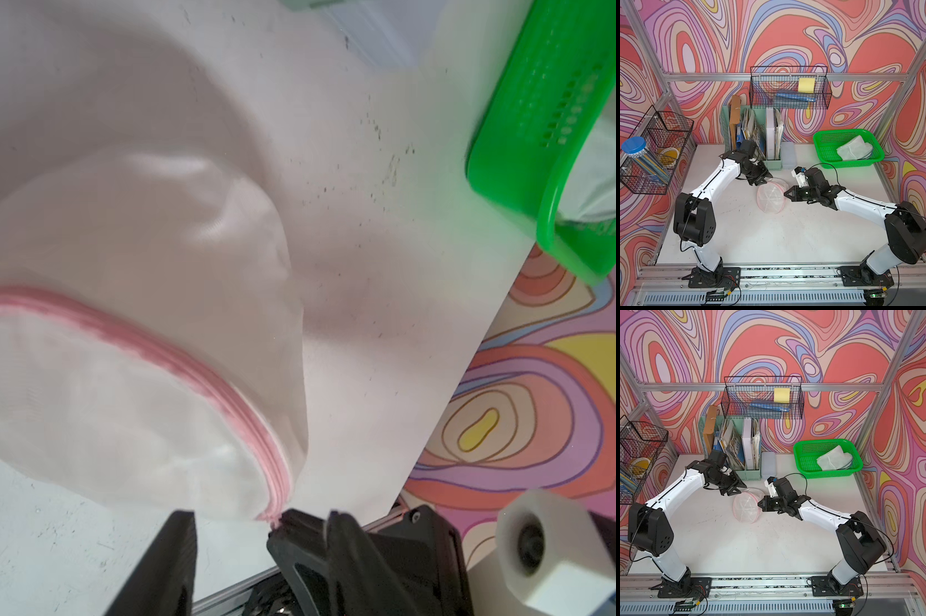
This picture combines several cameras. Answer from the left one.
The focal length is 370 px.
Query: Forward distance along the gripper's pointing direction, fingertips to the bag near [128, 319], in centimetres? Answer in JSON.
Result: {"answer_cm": 4.8}
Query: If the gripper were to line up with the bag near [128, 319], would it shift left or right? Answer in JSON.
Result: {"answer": "left"}
